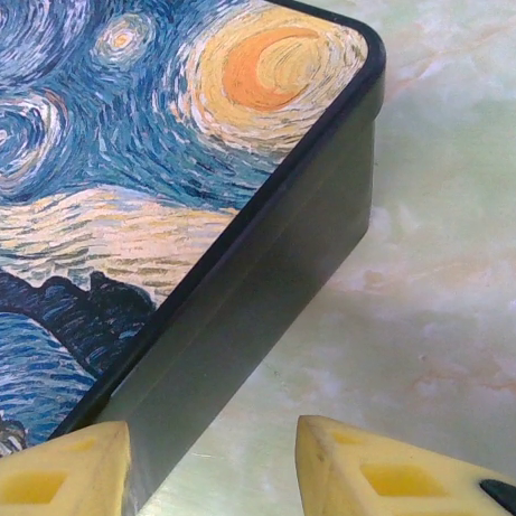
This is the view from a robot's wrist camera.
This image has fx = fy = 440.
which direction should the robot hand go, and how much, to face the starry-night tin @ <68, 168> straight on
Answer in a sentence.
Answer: In its own frame, the gripper should go toward the starry-night tin @ <68, 168> by 3.9 centimetres left and 4.7 centimetres up.
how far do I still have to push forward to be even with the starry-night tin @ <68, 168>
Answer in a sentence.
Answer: Counting only the direction the gripper points, the starry-night tin @ <68, 168> is ahead of the jaw tips by 5.0 centimetres.
